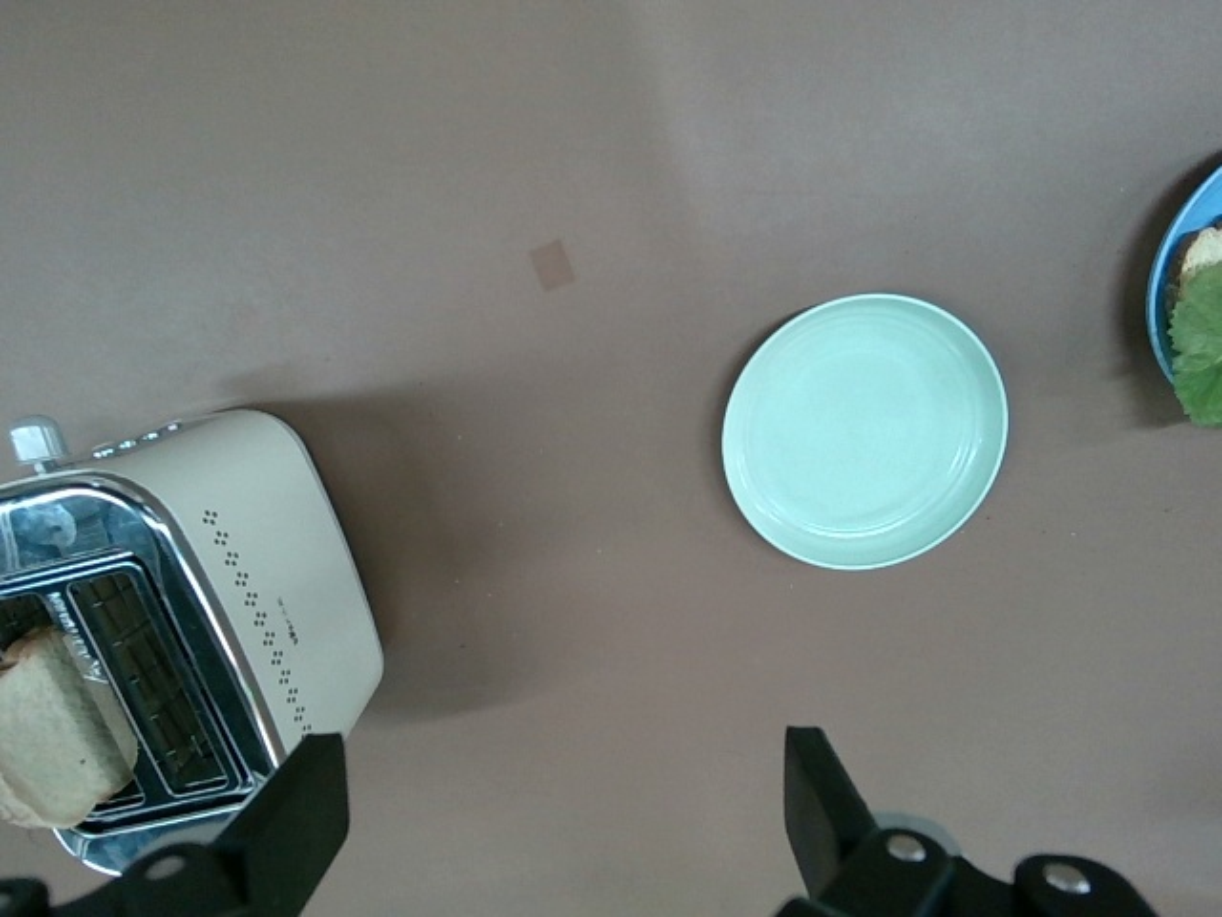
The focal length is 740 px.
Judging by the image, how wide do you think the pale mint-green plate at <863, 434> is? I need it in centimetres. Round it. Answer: 20 cm
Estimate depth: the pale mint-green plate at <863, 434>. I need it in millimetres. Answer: 532 mm
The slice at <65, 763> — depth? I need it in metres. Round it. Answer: 0.40 m
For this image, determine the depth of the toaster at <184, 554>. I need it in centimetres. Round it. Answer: 39 cm
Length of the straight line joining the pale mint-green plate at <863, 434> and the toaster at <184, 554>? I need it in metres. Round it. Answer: 0.44 m
